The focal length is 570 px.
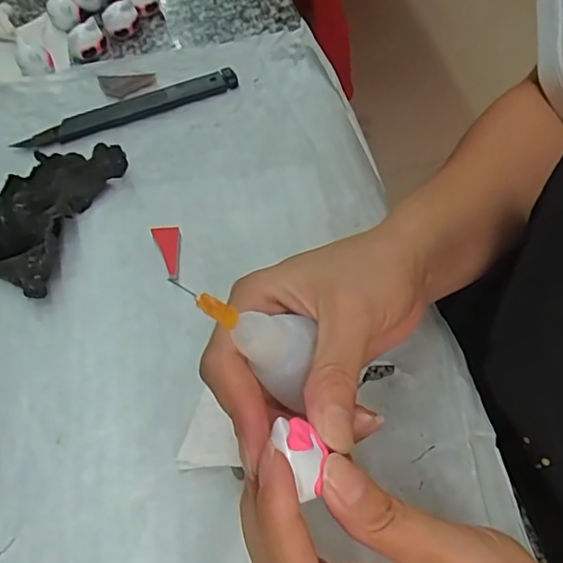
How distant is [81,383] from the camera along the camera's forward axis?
0.968ft

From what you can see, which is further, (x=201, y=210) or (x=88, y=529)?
(x=201, y=210)

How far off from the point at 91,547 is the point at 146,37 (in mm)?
346

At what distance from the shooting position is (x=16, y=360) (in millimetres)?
300

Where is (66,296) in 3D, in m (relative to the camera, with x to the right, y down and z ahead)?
(-0.120, 0.009, 0.318)

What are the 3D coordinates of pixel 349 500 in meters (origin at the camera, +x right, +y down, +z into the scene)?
(0.021, 0.068, 0.171)

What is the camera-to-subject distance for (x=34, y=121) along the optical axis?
1.274 feet

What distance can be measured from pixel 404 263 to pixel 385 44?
4.897ft

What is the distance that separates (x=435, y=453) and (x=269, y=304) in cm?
12.3

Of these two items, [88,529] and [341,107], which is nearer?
[88,529]

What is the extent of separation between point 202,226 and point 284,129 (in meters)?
0.090

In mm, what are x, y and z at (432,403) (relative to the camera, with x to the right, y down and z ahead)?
(76, 62, 281)

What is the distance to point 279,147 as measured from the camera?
36.5cm

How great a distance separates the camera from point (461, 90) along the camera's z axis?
191.8 cm

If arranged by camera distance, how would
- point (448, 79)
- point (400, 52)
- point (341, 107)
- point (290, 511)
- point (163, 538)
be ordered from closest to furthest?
point (290, 511)
point (163, 538)
point (341, 107)
point (400, 52)
point (448, 79)

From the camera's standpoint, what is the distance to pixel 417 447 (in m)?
0.269

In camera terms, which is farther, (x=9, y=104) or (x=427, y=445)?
(x=9, y=104)

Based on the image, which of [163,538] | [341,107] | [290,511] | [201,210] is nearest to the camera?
[290,511]

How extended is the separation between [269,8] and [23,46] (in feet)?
0.580

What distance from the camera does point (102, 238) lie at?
338 millimetres

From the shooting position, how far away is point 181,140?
14.87 inches

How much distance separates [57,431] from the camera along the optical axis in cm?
28.3

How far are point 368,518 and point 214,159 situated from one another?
25.6 cm
